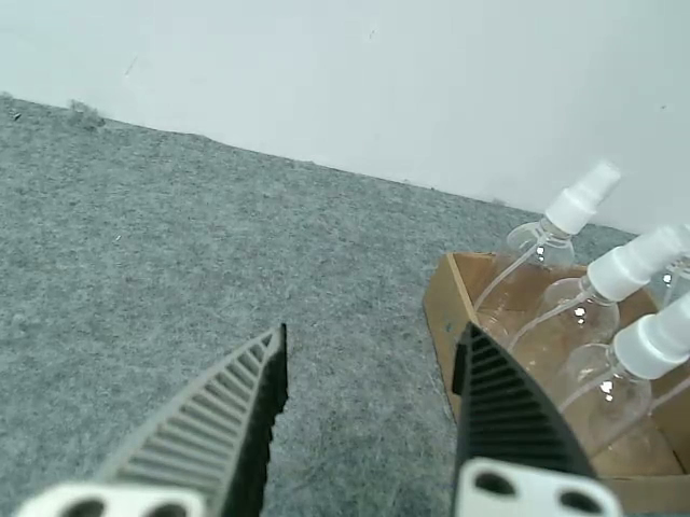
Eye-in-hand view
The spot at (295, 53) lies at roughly 44.3 centimetres from the camera.
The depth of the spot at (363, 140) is 50.7 centimetres.
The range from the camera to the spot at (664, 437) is 35.1 centimetres.
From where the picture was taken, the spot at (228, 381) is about 10.4 centimetres away.
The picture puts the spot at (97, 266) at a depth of 33.6 centimetres.
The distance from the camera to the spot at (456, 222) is 47.6 centimetres.
